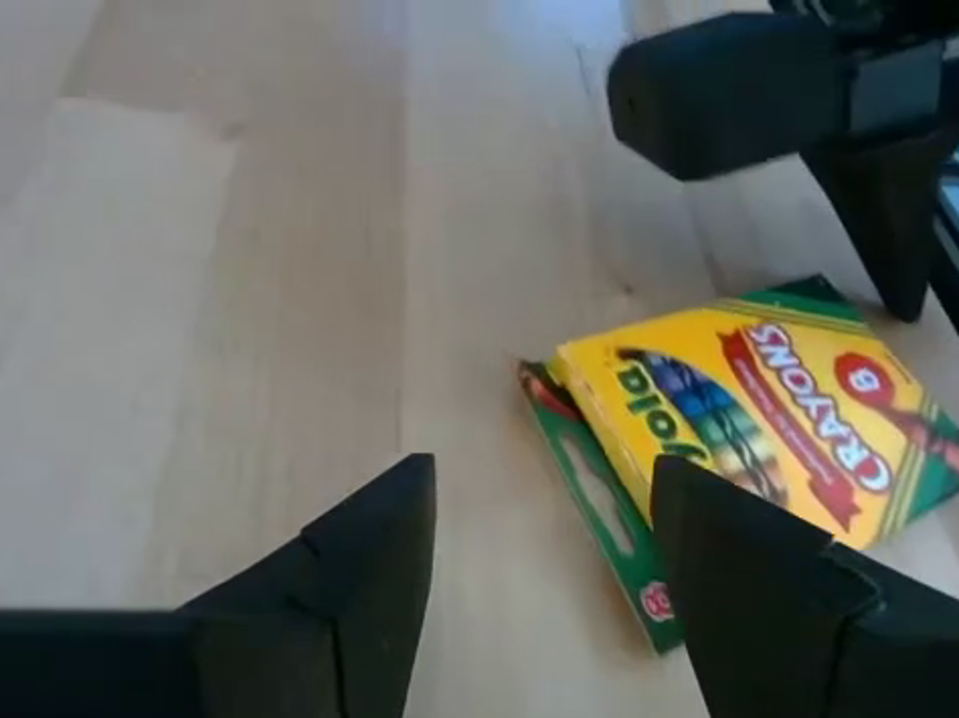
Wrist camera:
how far left-right is the yellow cardboard crayon box at 755,385 relative to the hand
Give it in mm. A rough figure will do. Right: 59mm.
Estimate depth: the yellow cardboard crayon box at 755,385. Give it in mm. A rough figure will do. 164mm.
